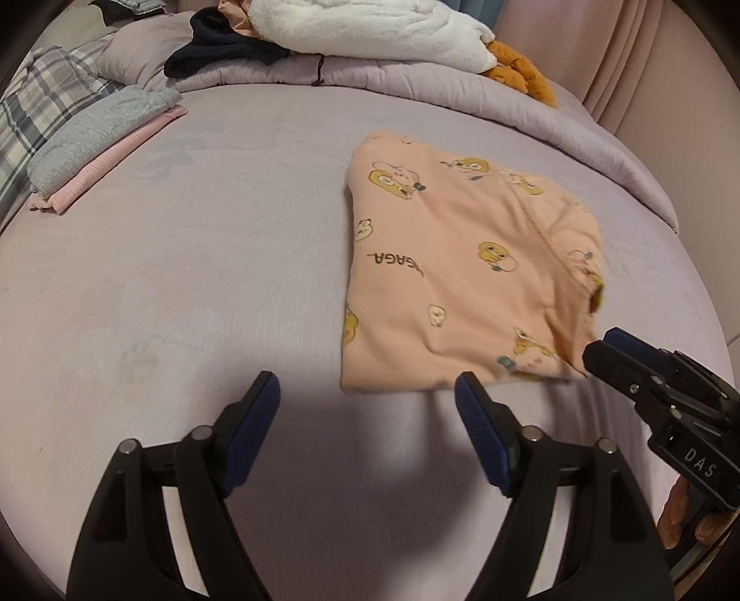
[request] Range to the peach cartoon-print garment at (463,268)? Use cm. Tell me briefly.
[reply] Estimated at 17.2 cm.
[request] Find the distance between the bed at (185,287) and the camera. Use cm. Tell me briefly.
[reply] I'd estimate 15.0 cm.
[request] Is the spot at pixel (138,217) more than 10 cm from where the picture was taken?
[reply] yes
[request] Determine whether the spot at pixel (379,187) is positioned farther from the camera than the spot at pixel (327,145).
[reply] no
